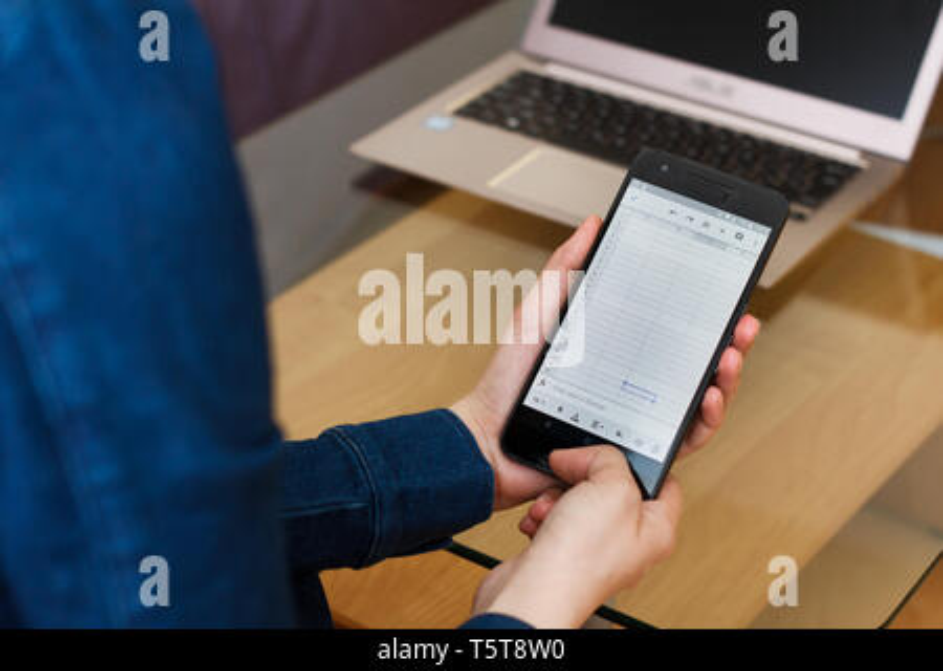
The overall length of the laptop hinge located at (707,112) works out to 22.3 centimeters.
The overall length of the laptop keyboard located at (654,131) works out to 24.6 centimeters.
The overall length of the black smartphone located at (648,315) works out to 17.7 centimeters.
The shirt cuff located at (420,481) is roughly 6.8 centimeters across.
